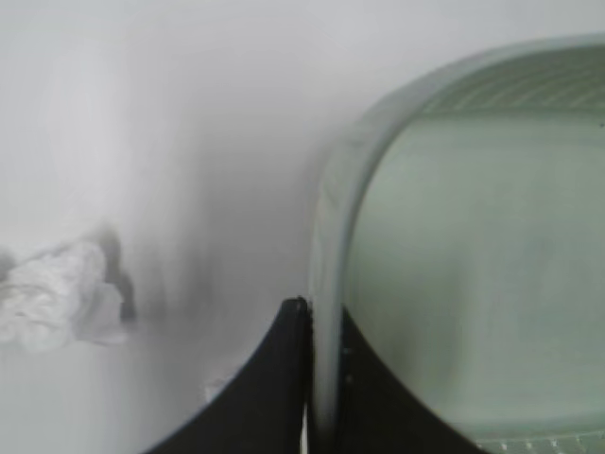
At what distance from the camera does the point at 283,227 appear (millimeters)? 220 mm
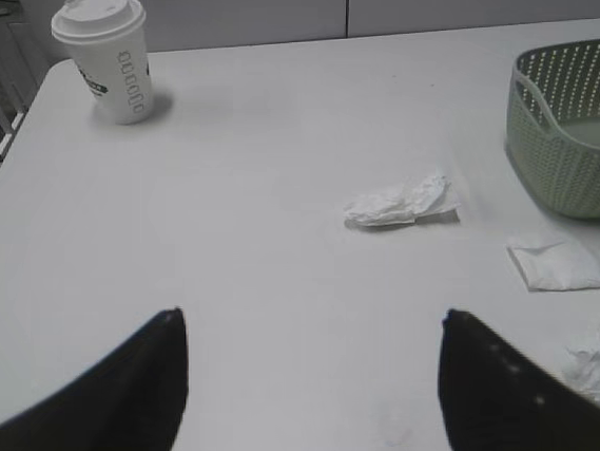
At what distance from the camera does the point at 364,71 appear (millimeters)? 637 mm
